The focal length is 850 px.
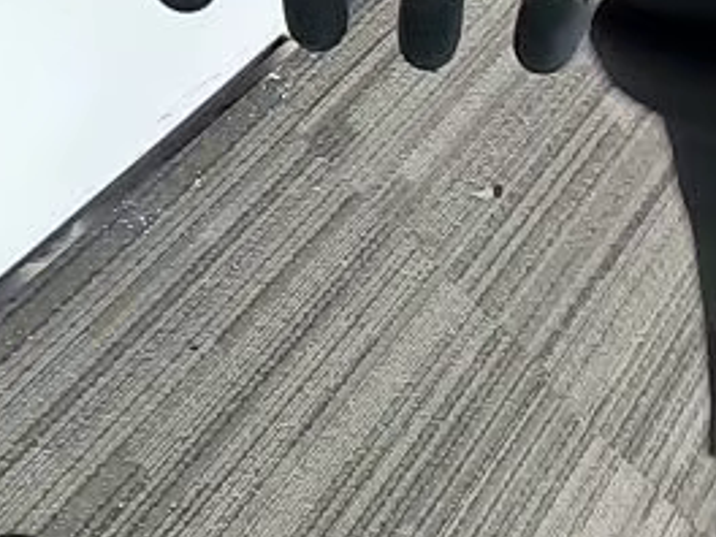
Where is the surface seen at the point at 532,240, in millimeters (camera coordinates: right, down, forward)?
(155, -25, 749)

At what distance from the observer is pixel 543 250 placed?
75.1 centimetres

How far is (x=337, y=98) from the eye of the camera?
0.719 m

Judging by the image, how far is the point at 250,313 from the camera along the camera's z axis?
2.114 ft

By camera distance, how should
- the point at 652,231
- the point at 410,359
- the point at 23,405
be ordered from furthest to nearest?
the point at 652,231 → the point at 410,359 → the point at 23,405

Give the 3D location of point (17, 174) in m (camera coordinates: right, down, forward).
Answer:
(-0.204, -0.056, 0.518)

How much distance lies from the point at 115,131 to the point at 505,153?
0.353m

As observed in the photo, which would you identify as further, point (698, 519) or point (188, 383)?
point (698, 519)

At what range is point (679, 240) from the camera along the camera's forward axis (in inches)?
31.89

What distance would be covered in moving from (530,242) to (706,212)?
693 mm

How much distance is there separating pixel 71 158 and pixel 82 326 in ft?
0.402

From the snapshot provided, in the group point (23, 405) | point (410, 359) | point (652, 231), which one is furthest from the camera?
point (652, 231)

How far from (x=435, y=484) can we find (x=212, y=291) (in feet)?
0.740

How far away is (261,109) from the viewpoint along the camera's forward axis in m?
0.691

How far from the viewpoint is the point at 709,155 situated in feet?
0.206

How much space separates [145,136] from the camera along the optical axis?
23.61 inches

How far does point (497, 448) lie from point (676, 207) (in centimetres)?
31.4

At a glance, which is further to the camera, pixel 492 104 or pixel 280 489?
pixel 492 104

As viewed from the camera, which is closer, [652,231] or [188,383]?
[188,383]

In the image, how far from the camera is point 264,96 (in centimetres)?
69.5

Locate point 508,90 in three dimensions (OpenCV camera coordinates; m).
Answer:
(0.139, -0.163, 0.785)

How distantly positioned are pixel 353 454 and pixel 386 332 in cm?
10.0

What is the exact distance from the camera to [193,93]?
0.616 m
